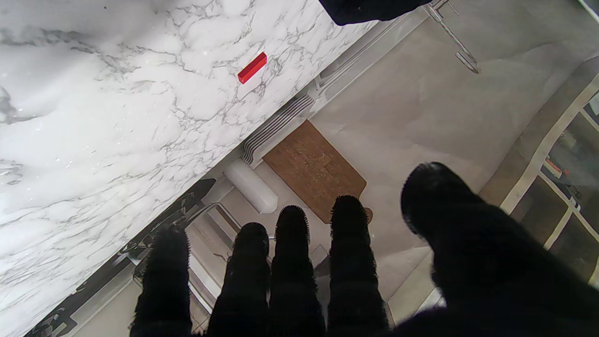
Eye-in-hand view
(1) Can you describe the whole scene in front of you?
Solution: A white surface with grey marble veining fills the upper left, and a small red block lies on it. Beyond its edge are a brown wooden board, a white cylindrical item and a pale floor, with open shelving at the right. Dark, fuzzy-looking fingers extend up from the bottom of the view.
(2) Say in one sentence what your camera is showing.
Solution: Black gripper fingers reach in over a marble-patterned surface with a small red block on it, with a brown board and a pale floor off to the side.
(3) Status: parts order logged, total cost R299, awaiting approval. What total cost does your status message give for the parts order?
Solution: The total cost is R299.
(4) Can you measure the red domino at (x=253, y=67) to the surface at (x=248, y=23)? Answer in a sentence.
Solution: It's about 3 inches.
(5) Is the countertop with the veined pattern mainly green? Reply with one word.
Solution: White
